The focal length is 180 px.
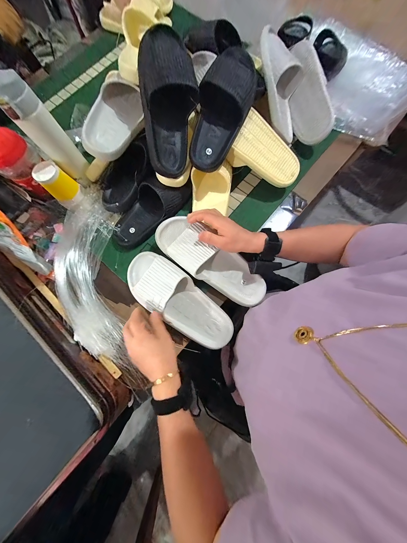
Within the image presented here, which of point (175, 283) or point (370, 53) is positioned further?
point (370, 53)

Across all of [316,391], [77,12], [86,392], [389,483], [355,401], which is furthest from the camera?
[77,12]

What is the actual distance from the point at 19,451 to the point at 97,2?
154.5 cm

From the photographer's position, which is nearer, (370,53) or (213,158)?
(213,158)

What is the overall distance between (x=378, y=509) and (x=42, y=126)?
2.179ft

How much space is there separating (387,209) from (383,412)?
64.89 inches

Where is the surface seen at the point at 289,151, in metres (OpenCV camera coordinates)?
(0.210, -0.290, 0.443)

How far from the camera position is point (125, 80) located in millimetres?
381

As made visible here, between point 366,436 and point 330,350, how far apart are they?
7.4 cm

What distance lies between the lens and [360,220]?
1.245 meters

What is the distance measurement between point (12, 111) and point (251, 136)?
46.8 centimetres

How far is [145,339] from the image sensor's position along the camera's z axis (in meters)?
0.326

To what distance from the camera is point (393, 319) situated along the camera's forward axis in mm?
177

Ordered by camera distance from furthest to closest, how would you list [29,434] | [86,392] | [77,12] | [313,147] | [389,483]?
[77,12] → [313,147] → [29,434] → [86,392] → [389,483]

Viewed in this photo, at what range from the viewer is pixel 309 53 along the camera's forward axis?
0.465m

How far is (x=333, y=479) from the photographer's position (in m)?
0.148

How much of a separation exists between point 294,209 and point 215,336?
0.392 metres

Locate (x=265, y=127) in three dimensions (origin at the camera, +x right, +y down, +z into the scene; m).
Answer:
(0.150, -0.345, 0.440)

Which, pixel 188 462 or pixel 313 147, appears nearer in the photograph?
pixel 188 462

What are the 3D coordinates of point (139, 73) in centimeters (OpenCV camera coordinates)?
(-12.6, -38.6, 35.6)

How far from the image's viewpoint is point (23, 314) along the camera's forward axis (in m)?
0.347

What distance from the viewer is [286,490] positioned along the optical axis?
0.167 meters

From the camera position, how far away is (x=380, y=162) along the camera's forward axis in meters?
1.243
